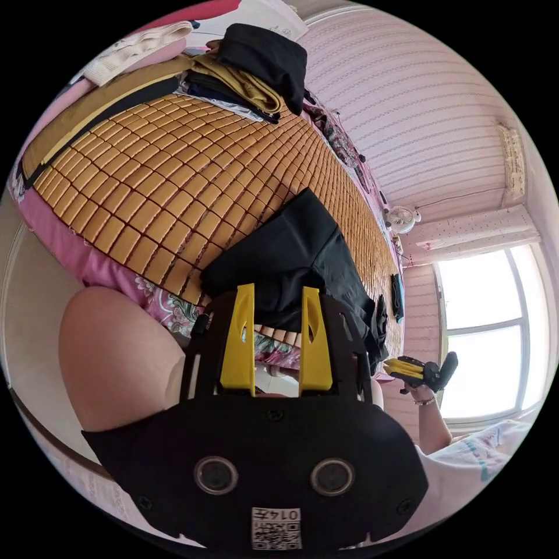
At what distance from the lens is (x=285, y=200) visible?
13.05 inches

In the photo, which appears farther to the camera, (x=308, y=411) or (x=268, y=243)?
(x=268, y=243)

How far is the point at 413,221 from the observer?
1.090 metres

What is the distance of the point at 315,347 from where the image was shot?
0.076 meters

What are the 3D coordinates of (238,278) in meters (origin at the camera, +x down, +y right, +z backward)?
(-0.009, -0.060, -0.223)

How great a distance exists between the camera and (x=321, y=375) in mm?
64

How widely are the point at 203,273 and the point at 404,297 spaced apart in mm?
2398

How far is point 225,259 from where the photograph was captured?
21.5 cm

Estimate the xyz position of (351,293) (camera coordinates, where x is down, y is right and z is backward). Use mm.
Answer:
(25, 206, -458)

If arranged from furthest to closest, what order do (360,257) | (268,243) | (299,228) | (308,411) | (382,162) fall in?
(382,162), (360,257), (299,228), (268,243), (308,411)

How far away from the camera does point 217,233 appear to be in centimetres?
22.2

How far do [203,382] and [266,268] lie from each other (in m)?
0.209

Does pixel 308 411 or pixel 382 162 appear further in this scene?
pixel 382 162

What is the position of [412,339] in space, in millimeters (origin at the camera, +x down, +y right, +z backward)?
(651, 1570, -1525)

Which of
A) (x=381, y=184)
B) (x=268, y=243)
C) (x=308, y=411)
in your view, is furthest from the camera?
(x=381, y=184)

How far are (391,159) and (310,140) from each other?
1.747 m

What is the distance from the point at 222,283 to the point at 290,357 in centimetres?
20.1

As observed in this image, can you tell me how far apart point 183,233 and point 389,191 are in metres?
2.554

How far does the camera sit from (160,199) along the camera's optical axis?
16.5 centimetres

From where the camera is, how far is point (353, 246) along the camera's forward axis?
581 millimetres

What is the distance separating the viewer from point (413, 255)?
1.806 metres

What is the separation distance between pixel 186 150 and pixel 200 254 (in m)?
0.190

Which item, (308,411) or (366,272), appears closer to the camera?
(308,411)
